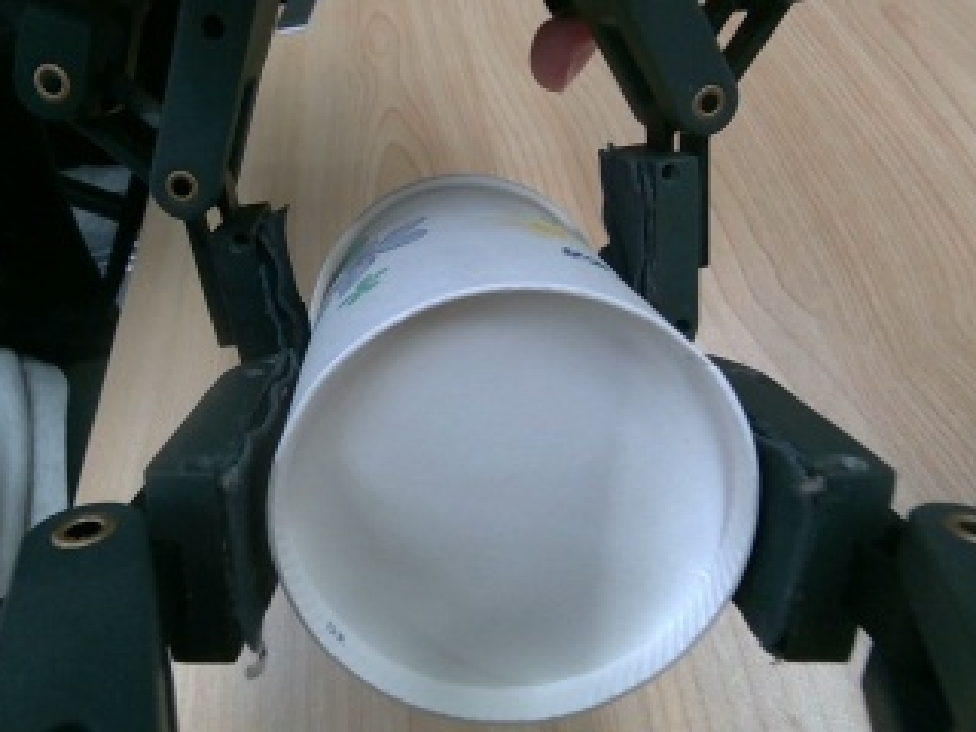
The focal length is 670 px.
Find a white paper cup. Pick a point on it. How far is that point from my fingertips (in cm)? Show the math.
Where the fingertips would meet: pixel (484, 404), depth ~ 11.2 cm
White paper cup: pixel (516, 468), depth ~ 7.3 cm
Forward = object depth - fingertip depth = 7.3 - 11.2 = -3.9 cm
Right of the fingertips ~ 0.0 cm
Down from the fingertips ~ 0.5 cm
Straight-line distance = sqrt(forward**2 + right**2 + down**2) = sqrt((-3.9)**2 + 0.0**2 + 0.5**2) = 3.9 cm
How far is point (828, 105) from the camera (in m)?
0.26
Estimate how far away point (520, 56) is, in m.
0.33
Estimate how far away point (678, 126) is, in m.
0.11
